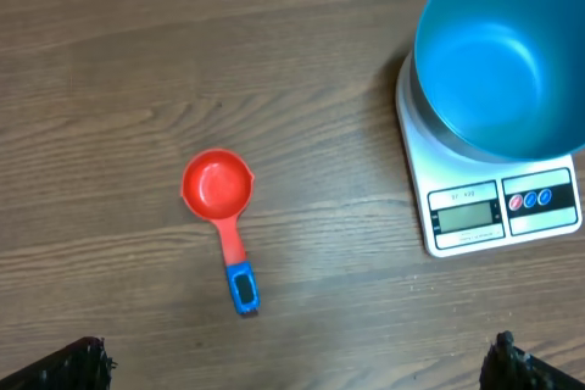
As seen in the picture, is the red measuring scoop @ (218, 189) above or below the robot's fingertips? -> above
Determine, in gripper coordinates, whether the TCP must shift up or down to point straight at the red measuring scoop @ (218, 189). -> down
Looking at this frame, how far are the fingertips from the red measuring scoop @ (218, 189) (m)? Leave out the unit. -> 0.304
